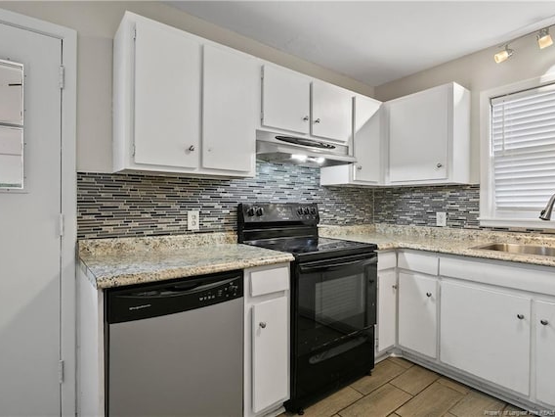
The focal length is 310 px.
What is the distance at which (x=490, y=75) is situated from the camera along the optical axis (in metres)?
2.50

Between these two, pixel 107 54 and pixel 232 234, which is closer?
pixel 107 54

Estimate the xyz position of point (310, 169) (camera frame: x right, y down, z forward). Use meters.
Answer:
(0.29, -0.35, 2.82)

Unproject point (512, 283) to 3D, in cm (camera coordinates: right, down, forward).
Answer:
(136, 43, 182)

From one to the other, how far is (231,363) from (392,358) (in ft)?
4.90

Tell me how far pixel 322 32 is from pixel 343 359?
2.25 metres

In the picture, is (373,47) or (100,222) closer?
(100,222)

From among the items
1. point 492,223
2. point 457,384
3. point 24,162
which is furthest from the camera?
point 492,223

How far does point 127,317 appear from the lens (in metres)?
1.23

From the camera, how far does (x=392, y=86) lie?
3.16 meters

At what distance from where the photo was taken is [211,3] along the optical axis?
194cm

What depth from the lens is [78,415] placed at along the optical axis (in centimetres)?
168

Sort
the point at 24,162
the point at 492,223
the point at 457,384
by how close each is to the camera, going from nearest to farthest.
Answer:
the point at 24,162 < the point at 457,384 < the point at 492,223

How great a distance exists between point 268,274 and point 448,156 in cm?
175

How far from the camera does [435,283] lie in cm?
218

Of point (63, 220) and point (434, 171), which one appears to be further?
point (434, 171)

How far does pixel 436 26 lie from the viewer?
2.18m

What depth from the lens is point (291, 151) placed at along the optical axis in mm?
2028

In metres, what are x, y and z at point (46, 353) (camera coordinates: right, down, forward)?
(-1.19, 0.75, 1.62)

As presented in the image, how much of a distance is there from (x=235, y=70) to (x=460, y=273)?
1.92 metres

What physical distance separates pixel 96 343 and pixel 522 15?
3.01m

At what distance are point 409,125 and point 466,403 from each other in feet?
6.69

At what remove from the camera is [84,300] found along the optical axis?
1525mm
